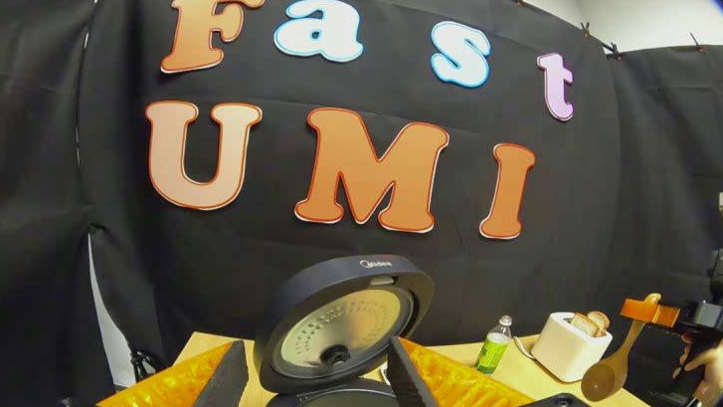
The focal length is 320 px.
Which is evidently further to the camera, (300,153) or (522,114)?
(522,114)

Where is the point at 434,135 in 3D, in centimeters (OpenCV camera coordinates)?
(19.3, -19.8, 80.0)

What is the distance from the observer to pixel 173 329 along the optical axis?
2.940ft

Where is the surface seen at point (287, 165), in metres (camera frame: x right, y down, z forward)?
(-0.178, -0.106, 0.754)

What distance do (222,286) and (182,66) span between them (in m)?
0.71

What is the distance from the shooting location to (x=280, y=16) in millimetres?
697

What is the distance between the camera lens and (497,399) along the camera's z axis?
0.283ft

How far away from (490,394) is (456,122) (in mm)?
819

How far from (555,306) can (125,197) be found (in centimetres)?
152.6

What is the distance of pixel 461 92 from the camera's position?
0.81 metres

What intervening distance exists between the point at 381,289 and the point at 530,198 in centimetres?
74.4

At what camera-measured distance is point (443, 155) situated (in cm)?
81.6

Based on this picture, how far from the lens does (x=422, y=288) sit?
0.37 meters

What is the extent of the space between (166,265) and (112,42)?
82.0 cm

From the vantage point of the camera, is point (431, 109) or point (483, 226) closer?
point (431, 109)

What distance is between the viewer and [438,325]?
89.8cm

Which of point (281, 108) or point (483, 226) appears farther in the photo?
point (483, 226)

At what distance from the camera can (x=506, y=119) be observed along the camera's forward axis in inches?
33.16

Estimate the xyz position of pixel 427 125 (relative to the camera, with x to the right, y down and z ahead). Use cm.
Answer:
(17.5, -22.6, 79.2)

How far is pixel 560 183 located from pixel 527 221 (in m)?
0.20

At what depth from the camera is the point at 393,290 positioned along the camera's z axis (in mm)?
362
